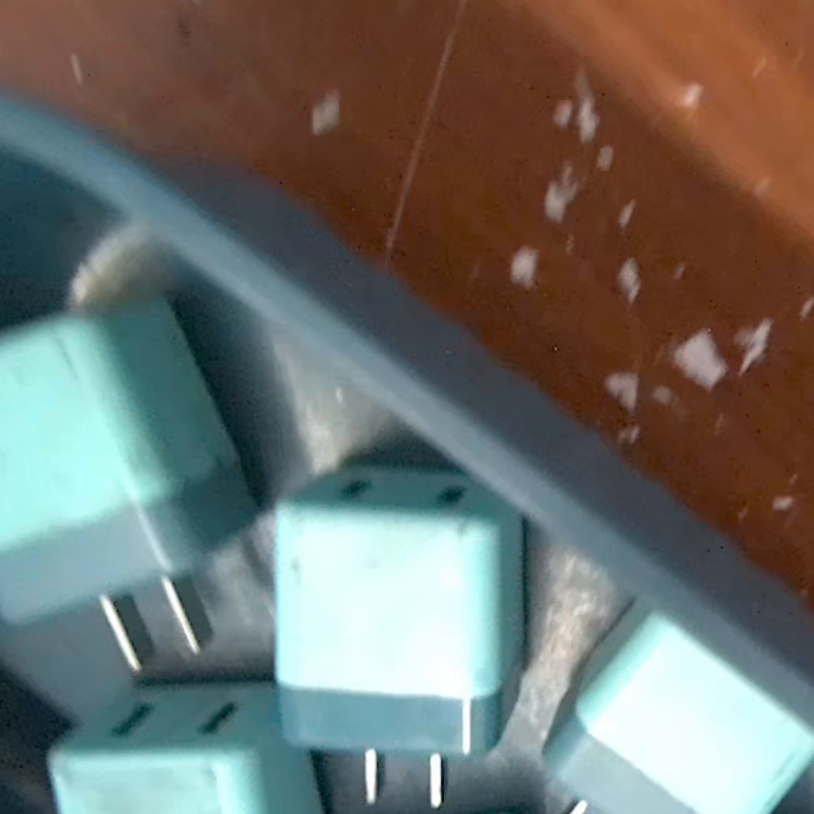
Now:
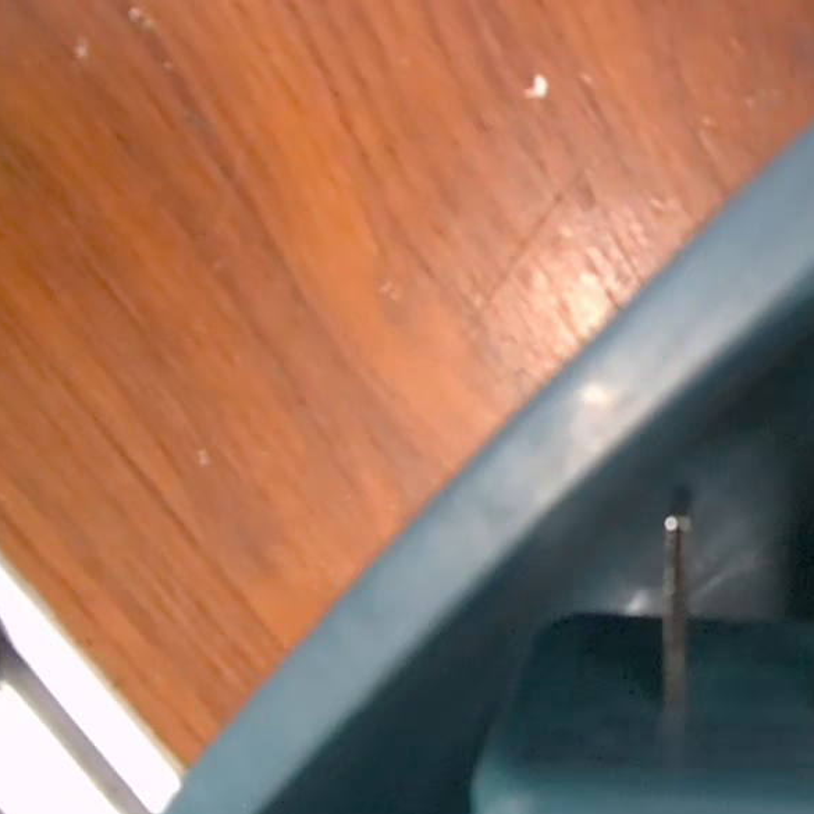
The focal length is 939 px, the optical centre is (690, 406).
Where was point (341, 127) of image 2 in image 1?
out of view
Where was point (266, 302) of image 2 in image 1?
out of view
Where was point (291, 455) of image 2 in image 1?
out of view
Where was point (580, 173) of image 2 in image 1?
out of view
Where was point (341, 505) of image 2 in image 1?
out of view
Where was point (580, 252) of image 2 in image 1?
out of view
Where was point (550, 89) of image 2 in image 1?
out of view
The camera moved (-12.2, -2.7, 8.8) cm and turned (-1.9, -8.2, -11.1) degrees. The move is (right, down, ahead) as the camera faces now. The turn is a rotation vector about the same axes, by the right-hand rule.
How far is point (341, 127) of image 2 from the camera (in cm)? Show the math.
Same point in image 1: out of view, so can't triangulate
Depth by eye ≈ 11.9 cm
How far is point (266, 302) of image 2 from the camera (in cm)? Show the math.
Same point in image 1: out of view, so can't triangulate
Depth by eye ≈ 12.8 cm
